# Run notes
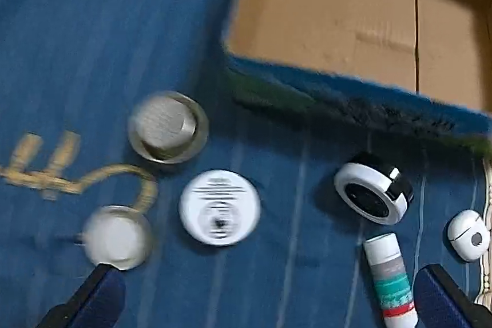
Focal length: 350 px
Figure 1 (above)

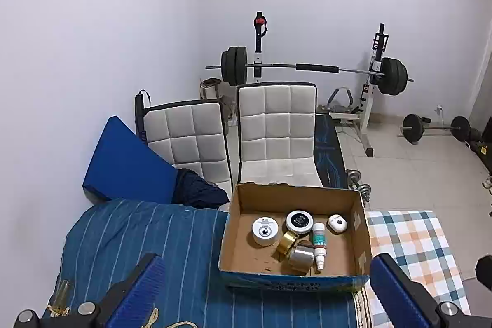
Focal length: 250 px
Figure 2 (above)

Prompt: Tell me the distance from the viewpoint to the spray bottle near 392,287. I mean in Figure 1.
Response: Depth: 29.8 cm.

